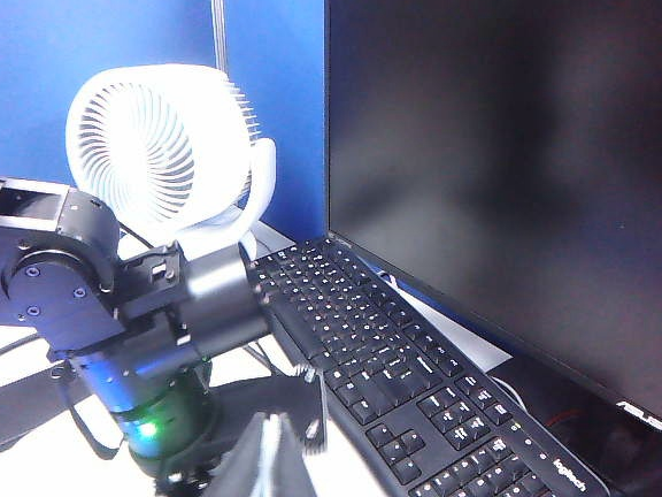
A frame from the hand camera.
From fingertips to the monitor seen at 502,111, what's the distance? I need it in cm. 30.3
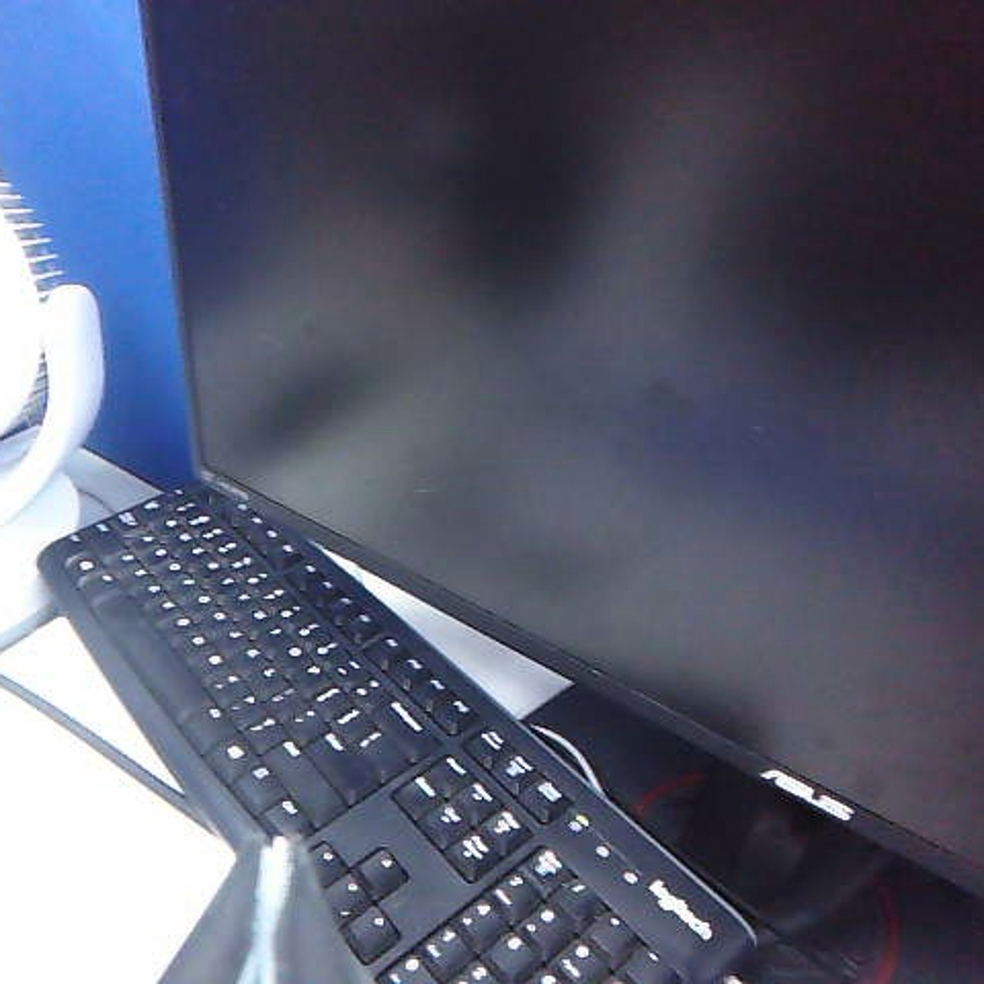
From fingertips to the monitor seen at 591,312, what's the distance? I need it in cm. 23.3
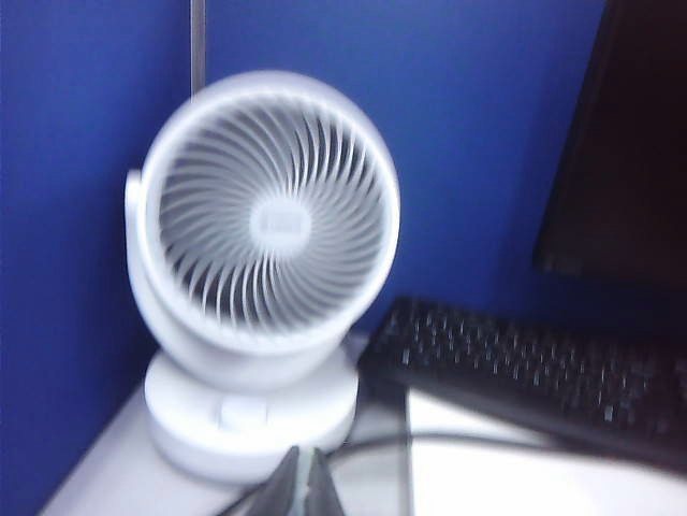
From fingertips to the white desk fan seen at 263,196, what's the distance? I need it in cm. 27.3
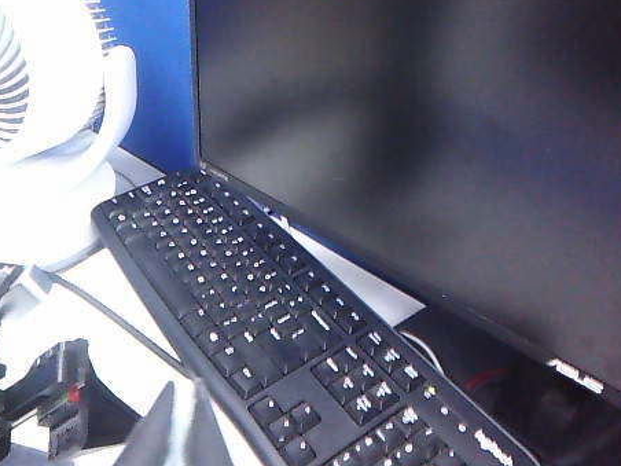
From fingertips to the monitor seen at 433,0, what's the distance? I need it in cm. 27.4
